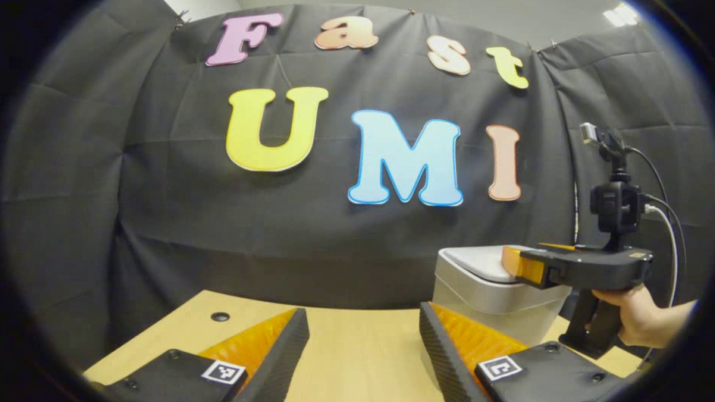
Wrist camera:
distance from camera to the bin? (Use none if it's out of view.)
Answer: 26.5cm.
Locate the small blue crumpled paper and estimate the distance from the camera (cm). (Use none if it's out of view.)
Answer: none
